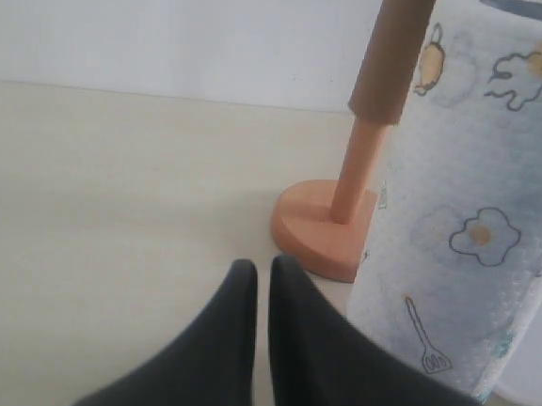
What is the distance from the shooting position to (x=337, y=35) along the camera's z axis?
62.4cm

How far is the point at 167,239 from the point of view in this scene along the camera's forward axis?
407 mm

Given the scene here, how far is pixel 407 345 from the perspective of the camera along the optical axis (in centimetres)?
21.2

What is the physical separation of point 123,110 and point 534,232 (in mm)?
543

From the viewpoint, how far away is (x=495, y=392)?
0.324 metres

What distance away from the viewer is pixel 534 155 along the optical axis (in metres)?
0.155

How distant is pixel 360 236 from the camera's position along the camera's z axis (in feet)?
1.348

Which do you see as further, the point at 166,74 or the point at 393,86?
the point at 166,74

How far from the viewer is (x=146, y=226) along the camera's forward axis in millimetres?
419

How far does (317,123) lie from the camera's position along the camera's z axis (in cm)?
65.3

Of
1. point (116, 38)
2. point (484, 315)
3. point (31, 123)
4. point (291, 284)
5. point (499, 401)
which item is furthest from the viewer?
point (116, 38)

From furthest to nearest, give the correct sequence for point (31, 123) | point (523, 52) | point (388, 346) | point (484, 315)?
point (31, 123)
point (388, 346)
point (484, 315)
point (523, 52)

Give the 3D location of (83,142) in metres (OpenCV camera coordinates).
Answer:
(-0.215, -0.070, 0.528)

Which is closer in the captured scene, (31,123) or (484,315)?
(484,315)

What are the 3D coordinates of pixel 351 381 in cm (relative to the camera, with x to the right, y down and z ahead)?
(1.1, 2.4, 6.4)

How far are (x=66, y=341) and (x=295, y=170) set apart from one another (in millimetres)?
307

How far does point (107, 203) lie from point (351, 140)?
235 millimetres

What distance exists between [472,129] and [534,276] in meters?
0.067

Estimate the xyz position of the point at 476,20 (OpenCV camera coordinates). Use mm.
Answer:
(67, -60, 152)

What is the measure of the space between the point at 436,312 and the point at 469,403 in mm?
150

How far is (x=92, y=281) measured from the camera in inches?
14.01

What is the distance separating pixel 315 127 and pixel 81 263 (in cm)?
37.6

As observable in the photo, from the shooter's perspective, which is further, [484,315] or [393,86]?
[393,86]
